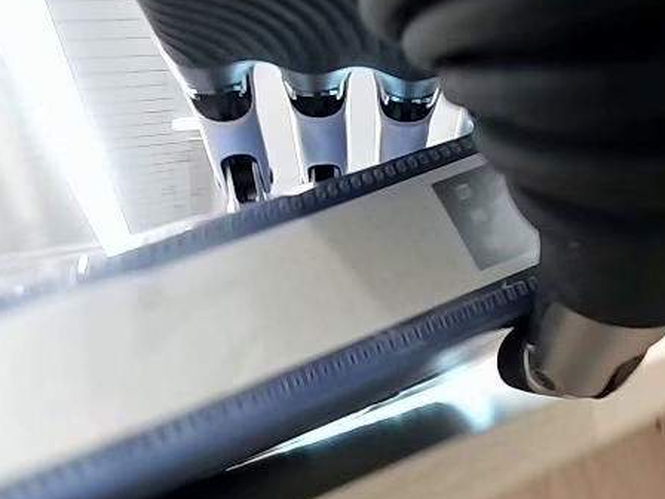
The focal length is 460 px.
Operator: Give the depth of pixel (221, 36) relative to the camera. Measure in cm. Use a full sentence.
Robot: The camera sees pixel (221, 36) at a depth of 8.5 cm.
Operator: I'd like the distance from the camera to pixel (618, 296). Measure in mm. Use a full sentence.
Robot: Pixel (618, 296) is at a depth of 69 mm.
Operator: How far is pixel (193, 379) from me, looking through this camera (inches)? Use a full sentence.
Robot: From the viewpoint of this photo, pixel (193, 379) is 3.8 in away.
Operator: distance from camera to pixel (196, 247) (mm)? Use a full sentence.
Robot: The range from the camera to pixel (196, 247) is 111 mm.
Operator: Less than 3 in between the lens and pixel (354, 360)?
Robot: no
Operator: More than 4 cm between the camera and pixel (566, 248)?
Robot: yes
